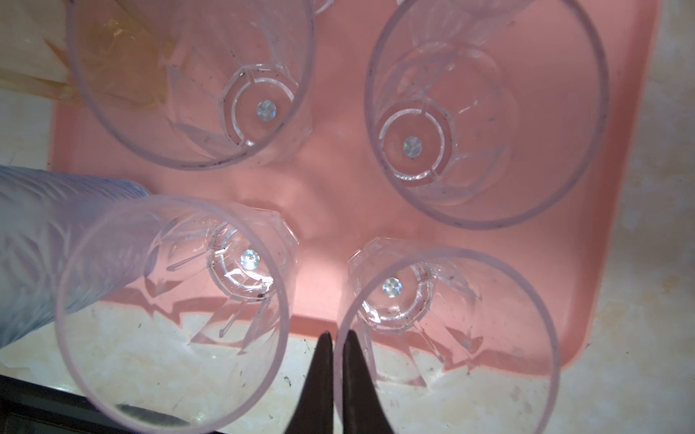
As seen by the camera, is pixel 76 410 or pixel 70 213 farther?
pixel 76 410

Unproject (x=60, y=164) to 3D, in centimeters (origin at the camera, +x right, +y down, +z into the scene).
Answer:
(-19.7, -2.7, 17.2)

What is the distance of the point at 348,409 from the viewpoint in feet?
0.20

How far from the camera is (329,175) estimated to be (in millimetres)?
173

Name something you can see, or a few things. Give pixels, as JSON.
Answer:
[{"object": "clear tumbler", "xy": [443, 338]}]

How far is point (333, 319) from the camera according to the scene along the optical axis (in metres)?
0.18

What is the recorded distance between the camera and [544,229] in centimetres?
17.4

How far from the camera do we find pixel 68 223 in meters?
0.11

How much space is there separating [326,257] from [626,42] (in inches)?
9.80

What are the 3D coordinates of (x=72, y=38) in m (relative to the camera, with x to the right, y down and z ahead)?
(-0.090, -0.053, 0.082)

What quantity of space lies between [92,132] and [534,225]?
321mm

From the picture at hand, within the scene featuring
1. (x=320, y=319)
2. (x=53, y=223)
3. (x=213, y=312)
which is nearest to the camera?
(x=53, y=223)

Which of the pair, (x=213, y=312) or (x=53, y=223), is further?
(x=213, y=312)

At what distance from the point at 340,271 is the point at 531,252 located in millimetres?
139

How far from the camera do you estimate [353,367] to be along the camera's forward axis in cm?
7.3

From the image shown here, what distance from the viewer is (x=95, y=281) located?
10.2 centimetres

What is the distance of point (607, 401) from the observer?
0.18 meters
